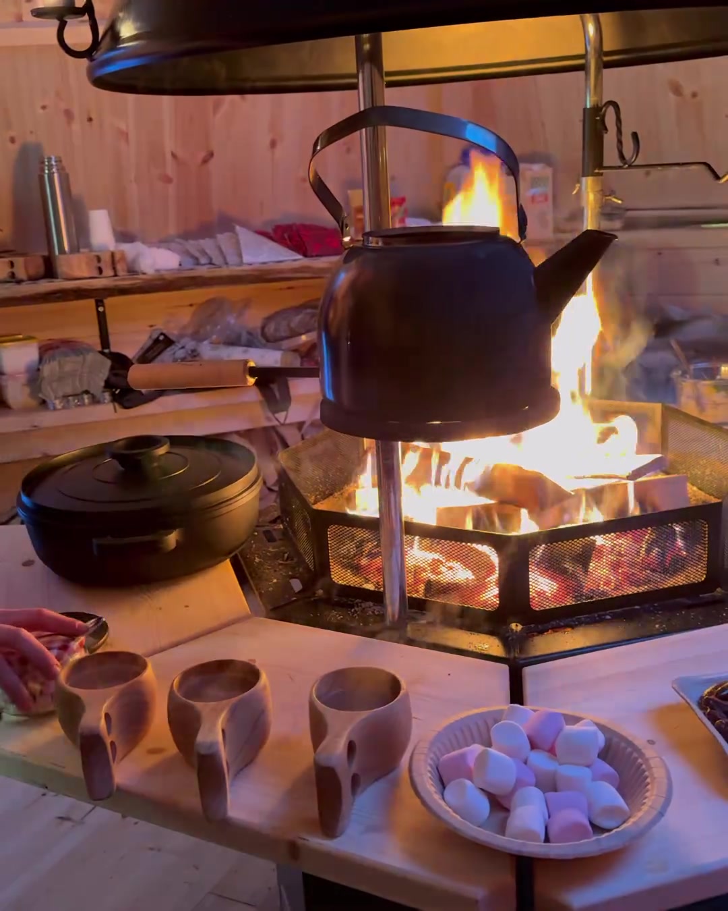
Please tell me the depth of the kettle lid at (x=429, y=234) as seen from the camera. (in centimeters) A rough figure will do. The camera is 124 cm from the kettle lid at (x=429, y=234).
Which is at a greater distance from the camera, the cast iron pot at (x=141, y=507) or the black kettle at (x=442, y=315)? The cast iron pot.
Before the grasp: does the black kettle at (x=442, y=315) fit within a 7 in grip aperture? Nope.
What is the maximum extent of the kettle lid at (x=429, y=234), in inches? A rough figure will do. It comes to about 5 in.
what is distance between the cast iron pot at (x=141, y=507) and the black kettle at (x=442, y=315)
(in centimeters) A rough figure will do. The distance is about 56 cm.
